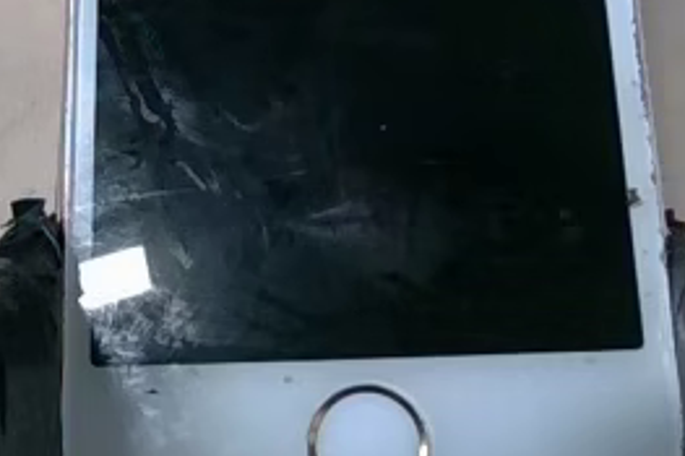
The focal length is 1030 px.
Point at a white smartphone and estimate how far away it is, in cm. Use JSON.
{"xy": [368, 274], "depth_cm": 9.3}
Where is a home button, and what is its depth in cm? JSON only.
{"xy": [368, 444], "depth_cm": 8.9}
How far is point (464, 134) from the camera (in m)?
0.095
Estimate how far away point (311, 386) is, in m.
0.091
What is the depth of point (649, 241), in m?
0.091
